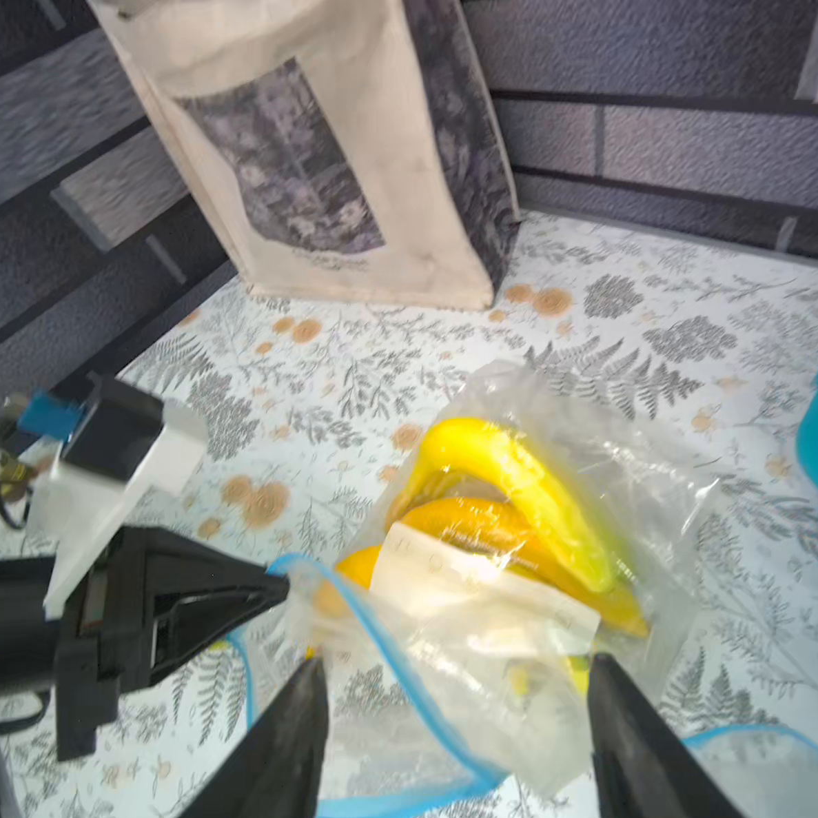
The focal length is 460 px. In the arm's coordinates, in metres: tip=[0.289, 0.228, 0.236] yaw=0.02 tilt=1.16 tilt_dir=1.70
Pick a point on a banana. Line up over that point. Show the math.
Banana: pixel (466, 446)
Spot straight below the gripper: (542, 772)
Error right in the image ≈ -0.026 m
Error up in the image ≈ 0.157 m
Image right, in the arm's axes = (cos(yaw), sin(yaw)) = (cos(0.02), sin(0.02)) = (1.000, 0.020)
Image up, in the arm's axes = (-sin(yaw), cos(yaw)) = (-0.020, 1.000)
Move = error right × image right + error up × image up = -0.026 × (1.000, 0.020) + 0.157 × (-0.020, 1.000) = (-0.029, 0.156) m
Goal = tip + move = (0.289, 0.228) + (-0.029, 0.156) = (0.260, 0.384) m
Distance to move = √((-0.029)² + 0.156²) = 0.159 m
Lined up before the move (within 0.02 m)? 0.159 ≥ 0.02, so no
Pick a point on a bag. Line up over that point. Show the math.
Bag: pixel (318, 107)
Spot straight below the gripper: (542, 772)
Error right in the image ≈ -0.118 m
Error up in the image ≈ 0.393 m
Image right, in the arm's axes = (cos(yaw), sin(yaw)) = (cos(0.02), sin(0.02)) = (1.000, 0.020)
Image up, in the arm's axes = (-sin(yaw), cos(yaw)) = (-0.020, 1.000)
Move = error right × image right + error up × image up = -0.118 × (1.000, 0.020) + 0.393 × (-0.020, 1.000) = (-0.126, 0.391) m
Goal = tip + move = (0.289, 0.228) + (-0.126, 0.391) = (0.163, 0.619) m
Distance to move = √((-0.126)² + 0.391²) = 0.411 m
Lined up before the move (within 0.02 m)? 0.411 ≥ 0.02, so no
